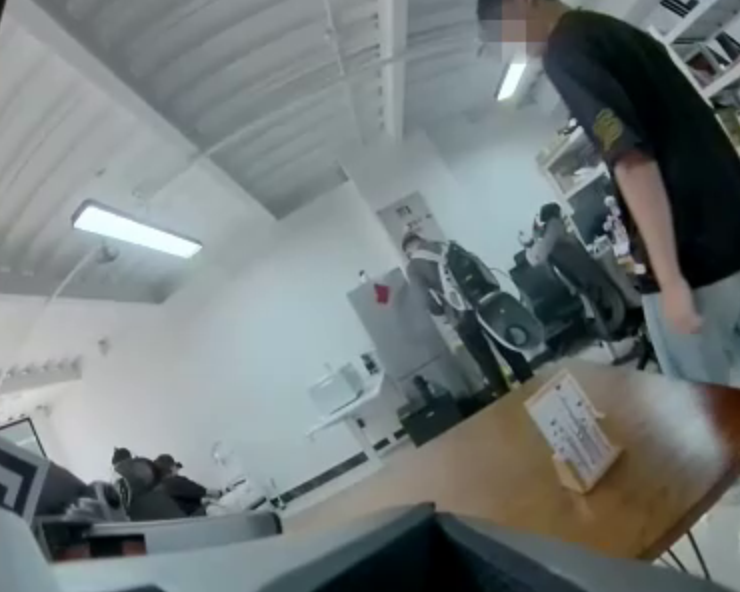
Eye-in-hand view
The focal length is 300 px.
1. What's the depth to the surface at [189, 463]? [meters]
3.0 m
2. How far does the surface at [281, 135] lie from the point of view of this shot? [meters]
2.4 m
3. At what distance from the camera does the surface at [313, 315] appear? [meters]
3.1 m
4. Guess how far the surface at [475, 169] is from the lens. [meters]
3.1 m
5. Camera-to-surface at [275, 365] range? [meters]
3.1 m
6. From where this photo was taken, how far away is the surface at [313, 361]? [meters]
3.0 m
